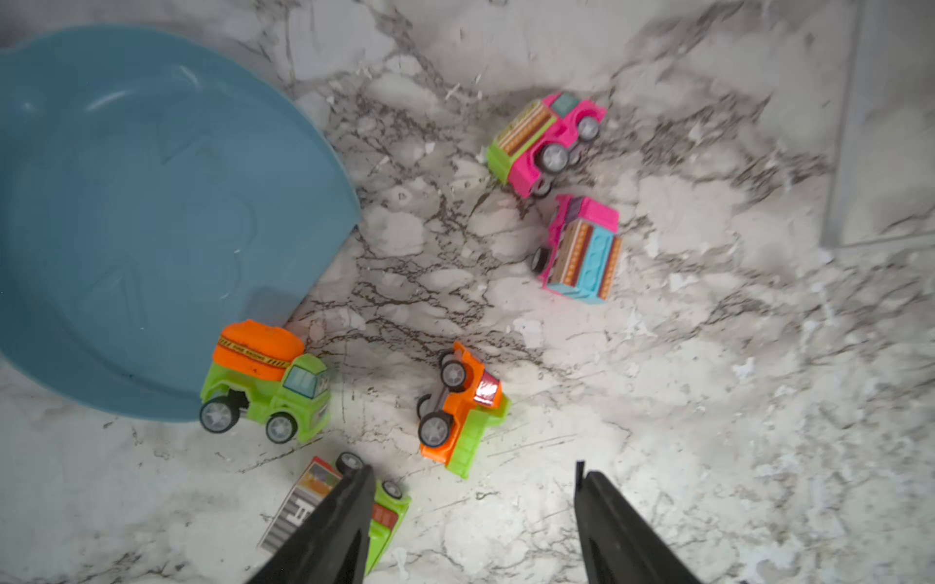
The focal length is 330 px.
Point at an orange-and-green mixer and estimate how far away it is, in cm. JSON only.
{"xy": [265, 382], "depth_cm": 13.3}
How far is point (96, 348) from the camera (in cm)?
14.3
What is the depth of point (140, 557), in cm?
14.6
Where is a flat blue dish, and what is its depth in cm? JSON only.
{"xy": [126, 216], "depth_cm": 14.6}
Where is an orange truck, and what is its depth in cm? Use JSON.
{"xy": [460, 410], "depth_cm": 14.1}
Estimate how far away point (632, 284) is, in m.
0.178
